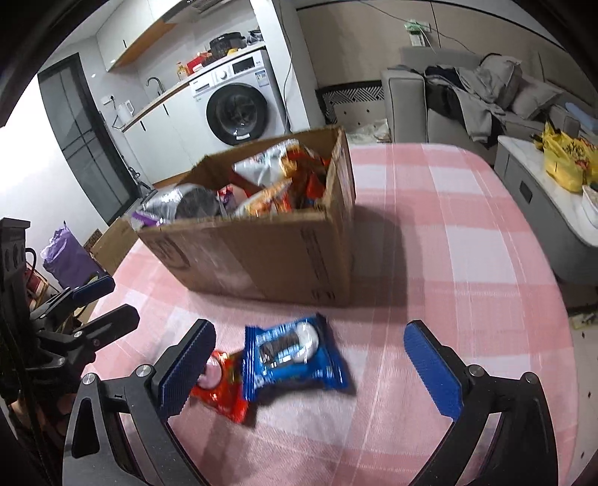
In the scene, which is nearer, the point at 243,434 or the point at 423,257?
the point at 243,434

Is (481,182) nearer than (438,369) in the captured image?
No

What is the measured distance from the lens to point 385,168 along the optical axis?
15.40 inches

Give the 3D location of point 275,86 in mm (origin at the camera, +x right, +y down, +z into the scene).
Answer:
(-258, -1296, 1367)

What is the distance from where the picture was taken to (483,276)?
8.01 inches

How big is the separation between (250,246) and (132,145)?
3014 millimetres

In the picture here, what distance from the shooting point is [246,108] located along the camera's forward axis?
155.3 centimetres

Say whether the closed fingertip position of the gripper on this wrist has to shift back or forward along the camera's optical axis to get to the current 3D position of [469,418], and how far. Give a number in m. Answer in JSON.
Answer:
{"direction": "back", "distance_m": 0.088}

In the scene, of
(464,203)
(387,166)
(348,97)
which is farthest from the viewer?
(348,97)

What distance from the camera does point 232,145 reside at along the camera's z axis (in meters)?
1.730

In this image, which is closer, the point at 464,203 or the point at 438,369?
the point at 438,369

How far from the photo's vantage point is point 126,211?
210.3 cm

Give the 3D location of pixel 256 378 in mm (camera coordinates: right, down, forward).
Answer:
(-45, 103, 172)

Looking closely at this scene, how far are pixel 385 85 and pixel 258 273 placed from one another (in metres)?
1.808

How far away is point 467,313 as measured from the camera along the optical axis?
0.185 m

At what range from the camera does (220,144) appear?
5.915 ft

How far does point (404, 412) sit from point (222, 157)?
1.294 ft

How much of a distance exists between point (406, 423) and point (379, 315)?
10.8 cm

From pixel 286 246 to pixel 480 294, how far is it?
205mm

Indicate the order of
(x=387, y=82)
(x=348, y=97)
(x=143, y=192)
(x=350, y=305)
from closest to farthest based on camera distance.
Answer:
(x=350, y=305) < (x=387, y=82) < (x=348, y=97) < (x=143, y=192)

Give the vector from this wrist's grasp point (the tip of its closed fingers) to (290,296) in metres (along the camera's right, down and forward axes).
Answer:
(-0.020, 0.002, 0.099)

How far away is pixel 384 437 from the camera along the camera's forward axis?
0.135 metres

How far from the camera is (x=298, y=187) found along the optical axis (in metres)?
0.233

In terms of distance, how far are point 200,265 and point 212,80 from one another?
1.898 meters

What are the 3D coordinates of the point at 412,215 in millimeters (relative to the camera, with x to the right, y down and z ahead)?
(142, -59, 292)

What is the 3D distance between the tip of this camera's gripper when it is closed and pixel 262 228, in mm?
72

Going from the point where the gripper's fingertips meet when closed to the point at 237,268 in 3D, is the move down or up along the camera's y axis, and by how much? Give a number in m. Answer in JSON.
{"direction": "up", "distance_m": 0.026}
